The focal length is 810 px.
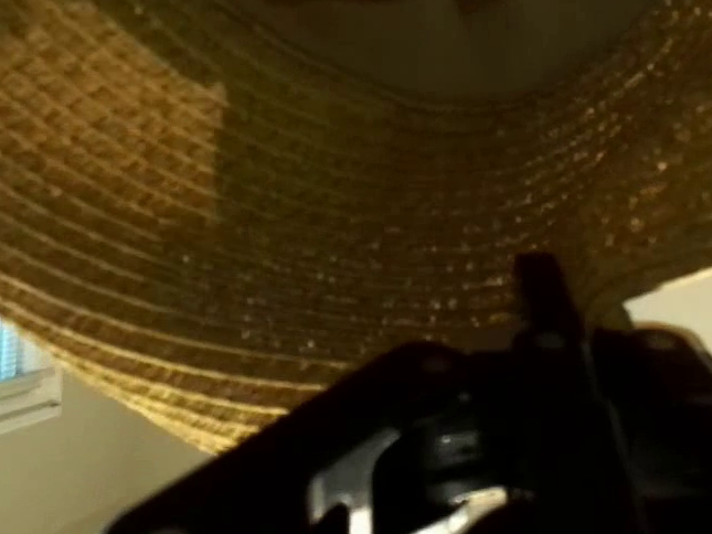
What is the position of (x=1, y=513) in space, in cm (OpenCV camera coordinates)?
(-97.2, 67.7, 234.6)

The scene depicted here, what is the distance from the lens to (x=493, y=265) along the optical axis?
16.7cm

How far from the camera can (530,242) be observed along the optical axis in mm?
166

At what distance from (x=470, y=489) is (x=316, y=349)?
45mm

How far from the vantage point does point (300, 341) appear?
159mm

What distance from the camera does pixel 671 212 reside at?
5.80 inches

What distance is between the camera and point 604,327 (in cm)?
13.5

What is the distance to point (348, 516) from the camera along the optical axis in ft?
0.342

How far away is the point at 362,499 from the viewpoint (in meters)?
0.107

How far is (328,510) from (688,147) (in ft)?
0.321

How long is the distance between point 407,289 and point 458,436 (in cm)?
4.9

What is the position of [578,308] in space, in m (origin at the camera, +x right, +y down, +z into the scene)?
(0.039, 0.007, 0.141)

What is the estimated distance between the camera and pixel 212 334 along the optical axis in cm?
15.8

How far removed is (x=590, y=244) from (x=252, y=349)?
2.70 inches

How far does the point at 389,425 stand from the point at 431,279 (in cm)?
6.4

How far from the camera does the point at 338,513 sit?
0.101 m

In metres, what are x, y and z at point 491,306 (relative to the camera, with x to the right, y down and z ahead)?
(0.028, 0.008, 0.164)
